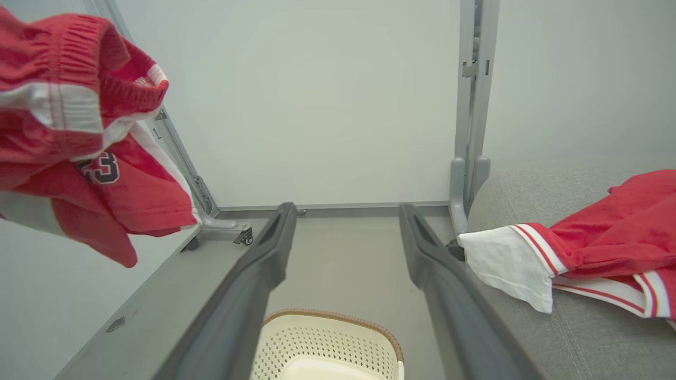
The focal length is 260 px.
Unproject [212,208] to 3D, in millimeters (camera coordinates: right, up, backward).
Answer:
(-534, -88, -1102)

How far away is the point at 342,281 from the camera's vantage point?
2.489 feet

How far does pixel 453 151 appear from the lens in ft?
2.542

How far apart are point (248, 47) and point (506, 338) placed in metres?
0.860

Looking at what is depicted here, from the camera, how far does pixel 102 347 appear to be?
71.8 cm

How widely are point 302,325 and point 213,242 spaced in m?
0.663

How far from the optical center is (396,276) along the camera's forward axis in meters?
0.735

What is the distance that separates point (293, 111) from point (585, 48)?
75.6cm

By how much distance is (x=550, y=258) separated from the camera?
0.882 feet

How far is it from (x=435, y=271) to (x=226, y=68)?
34.94 inches

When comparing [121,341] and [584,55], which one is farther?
[121,341]

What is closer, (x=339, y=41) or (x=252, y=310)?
(x=252, y=310)

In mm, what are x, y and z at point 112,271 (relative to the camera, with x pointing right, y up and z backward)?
(-626, -232, -698)

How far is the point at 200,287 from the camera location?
2.784ft

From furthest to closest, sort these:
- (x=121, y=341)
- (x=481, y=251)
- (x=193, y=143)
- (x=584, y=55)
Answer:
(x=193, y=143)
(x=121, y=341)
(x=584, y=55)
(x=481, y=251)

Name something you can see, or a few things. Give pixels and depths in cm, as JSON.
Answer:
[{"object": "jersey", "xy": [607, 238], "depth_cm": 25.2}, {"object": "basket", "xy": [317, 343], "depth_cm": 55.3}]

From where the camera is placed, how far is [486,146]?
0.745m

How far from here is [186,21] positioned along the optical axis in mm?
728
